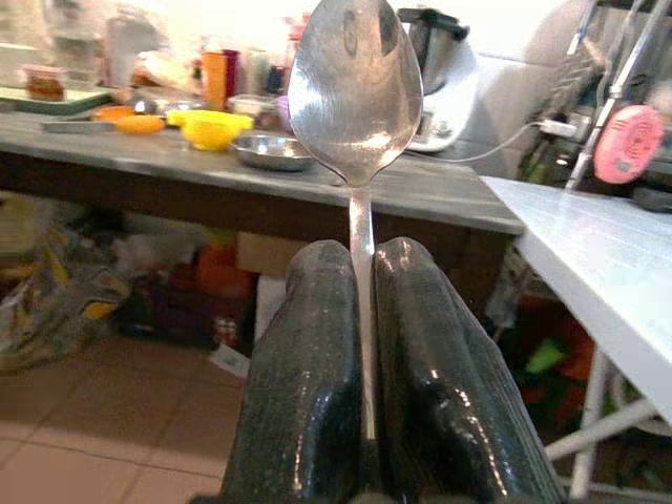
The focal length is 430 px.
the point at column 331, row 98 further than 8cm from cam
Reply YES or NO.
YES
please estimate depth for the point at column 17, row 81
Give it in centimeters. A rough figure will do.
~91cm
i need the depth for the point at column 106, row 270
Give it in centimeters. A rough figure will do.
~119cm
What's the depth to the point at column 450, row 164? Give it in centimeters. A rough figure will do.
~92cm
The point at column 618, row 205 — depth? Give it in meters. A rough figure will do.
~0.82m
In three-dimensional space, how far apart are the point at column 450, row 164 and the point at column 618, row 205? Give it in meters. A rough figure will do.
~0.33m
